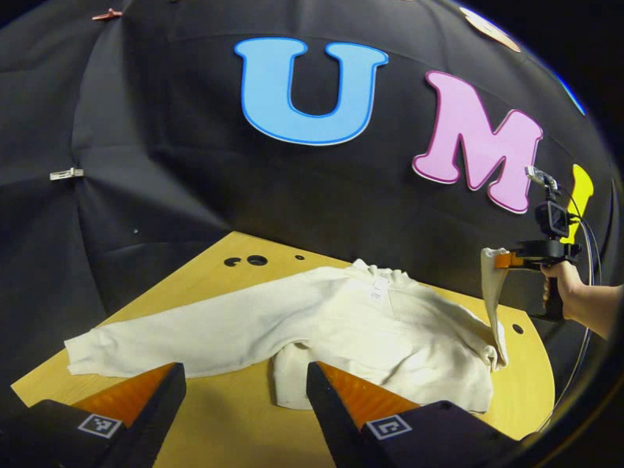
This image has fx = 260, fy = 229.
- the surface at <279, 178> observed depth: 61 cm
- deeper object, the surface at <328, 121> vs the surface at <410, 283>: the surface at <410, 283>
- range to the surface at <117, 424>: 4 cm
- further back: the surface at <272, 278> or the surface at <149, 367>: the surface at <272, 278>
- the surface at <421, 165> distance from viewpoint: 51 cm
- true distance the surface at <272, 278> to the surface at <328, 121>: 43 cm
